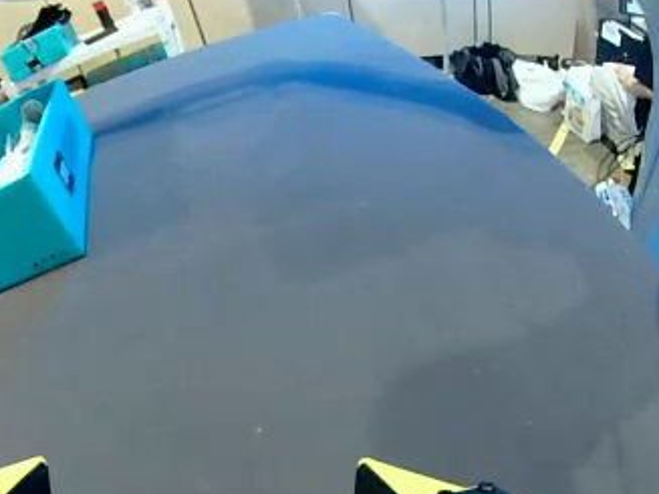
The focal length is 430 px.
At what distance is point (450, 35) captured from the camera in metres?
2.276

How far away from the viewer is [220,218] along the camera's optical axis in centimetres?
49.0

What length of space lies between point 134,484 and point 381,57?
80.8 centimetres

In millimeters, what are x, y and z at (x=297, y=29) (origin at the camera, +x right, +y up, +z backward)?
(-46, 542, -968)

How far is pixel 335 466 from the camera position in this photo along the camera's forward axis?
290mm

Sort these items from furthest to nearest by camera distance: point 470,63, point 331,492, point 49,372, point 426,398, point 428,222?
point 470,63
point 428,222
point 49,372
point 426,398
point 331,492

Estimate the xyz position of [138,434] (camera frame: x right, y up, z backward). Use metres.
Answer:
(-0.156, -0.158, -0.307)

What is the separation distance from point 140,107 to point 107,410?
629 millimetres

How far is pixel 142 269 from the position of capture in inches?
17.39

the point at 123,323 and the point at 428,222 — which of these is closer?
the point at 123,323

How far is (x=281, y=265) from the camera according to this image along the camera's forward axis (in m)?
0.432

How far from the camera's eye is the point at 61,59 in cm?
145.3

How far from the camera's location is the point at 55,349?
1.218 ft

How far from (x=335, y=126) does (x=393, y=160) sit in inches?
4.62

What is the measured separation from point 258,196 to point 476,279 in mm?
270

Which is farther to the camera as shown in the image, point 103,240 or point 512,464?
point 103,240

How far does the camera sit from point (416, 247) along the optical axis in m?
0.438

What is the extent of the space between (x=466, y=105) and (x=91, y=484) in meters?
0.698

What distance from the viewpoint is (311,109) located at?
2.140 ft

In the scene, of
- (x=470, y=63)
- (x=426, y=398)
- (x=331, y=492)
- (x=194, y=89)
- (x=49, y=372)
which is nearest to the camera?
(x=331, y=492)

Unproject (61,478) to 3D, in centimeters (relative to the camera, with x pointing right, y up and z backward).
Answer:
(-22.2, -20.0, -27.3)

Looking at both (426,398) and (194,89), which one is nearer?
(426,398)

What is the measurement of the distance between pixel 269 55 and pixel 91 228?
554 millimetres
